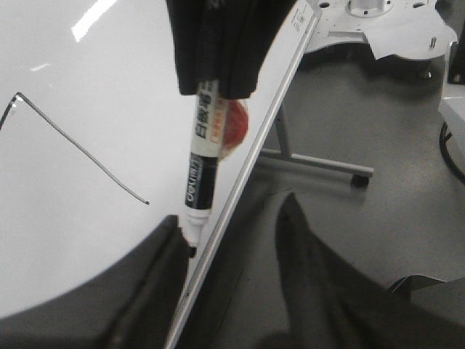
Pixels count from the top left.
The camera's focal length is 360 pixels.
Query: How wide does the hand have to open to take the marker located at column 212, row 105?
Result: 0.5 inches, roughly.
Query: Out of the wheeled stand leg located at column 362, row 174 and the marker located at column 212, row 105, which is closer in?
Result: Looks like the marker.
